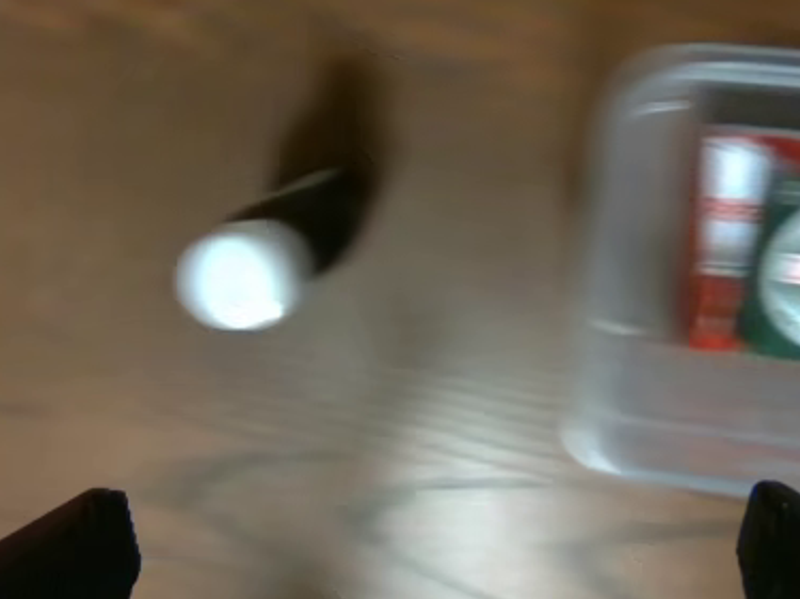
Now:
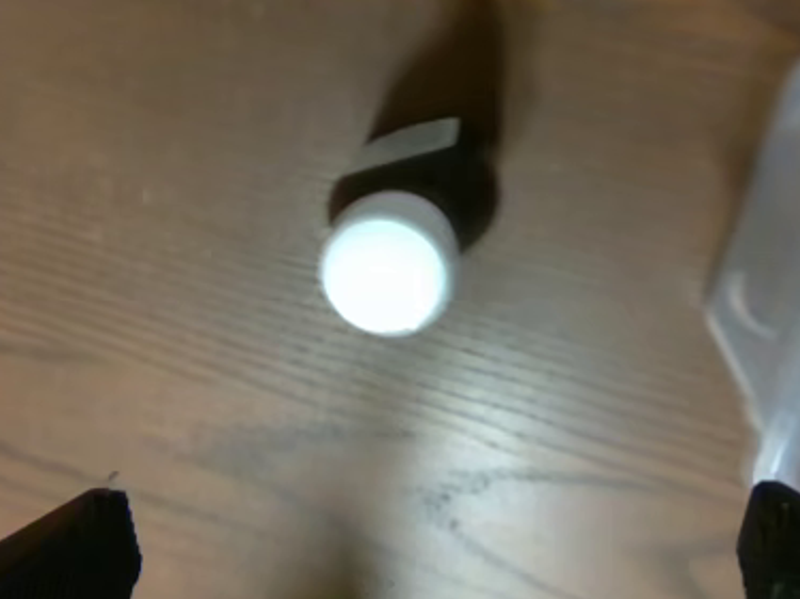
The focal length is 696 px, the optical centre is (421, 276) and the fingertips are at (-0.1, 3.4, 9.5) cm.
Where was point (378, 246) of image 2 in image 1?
[227, 259]
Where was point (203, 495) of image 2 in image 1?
[153, 531]
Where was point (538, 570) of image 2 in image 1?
[461, 576]
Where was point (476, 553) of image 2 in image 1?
[404, 565]
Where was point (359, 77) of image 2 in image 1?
[252, 145]
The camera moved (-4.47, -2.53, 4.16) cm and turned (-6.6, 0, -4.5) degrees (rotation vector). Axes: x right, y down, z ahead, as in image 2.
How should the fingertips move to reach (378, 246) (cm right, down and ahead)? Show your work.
In image 1: (227, 259)
Lens distortion: small
With the camera's turn undone = (227, 259) rotated by (6.6, 0, 4.5) degrees = (230, 163)
Parallax in x = 230 - 378 = -148 px
Pixels from centre = 230 - 421 = -191 px
Depth = (focal length * move right - pixels from centre * move ahead) / parallax = (696 * (-4.47) - (-191) * 4.16) / (-148) = (-3111.12 - (-794.56)) / (-148) = -2316.56 / (-148) = 15.7 cm
Right of the camera = (x - centre x) * depth / focal length = (378 - 421) * 15.7 / 696 = -1.0 cm
Down from the camera = (y - centre y) * depth / focal length = (246 - 276) * 15.7 / 696 = -0.7 cm
Offset = (right, down, depth) - fingertips = (-1.0, -0.7, 15.7) - (-0.1, 3.4, 9.5) = (-0.9, -4.1, 6.2) cm
Between the fingers? no
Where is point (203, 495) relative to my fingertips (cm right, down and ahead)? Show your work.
In image 1: (153, 531)
Lens distortion: small
With the camera's turn undone = (153, 531) rotated by (6.6, 0, 4.5) degrees = (146, 423)
Parallax in y = 423 - 495 = -72 px
Pixels from centre = 423 - 276 = 147 px
Depth = (focal length * move down - pixels from centre * move ahead) / parallax = (696 * (-2.53) - 147 * 4.16) / (-72) = (-1760.88 - 611.52) / (-72) = -2372.4 / (-72) = 33.0 cm
Right of the camera = (x - centre x) * depth / focal length = (203 - 421) * 33.0 / 696 = -10.3 cm
Down from the camera = (y - centre y) * depth / focal length = (495 - 276) * 33.0 / 696 = 10.4 cm
Offset = (right, down, depth) - fingertips = (-10.3, 10.4, 33.0) - (-0.1, 3.4, 9.5) = (-10.2, 7.0, 23.5) cm
Between the fingers? no
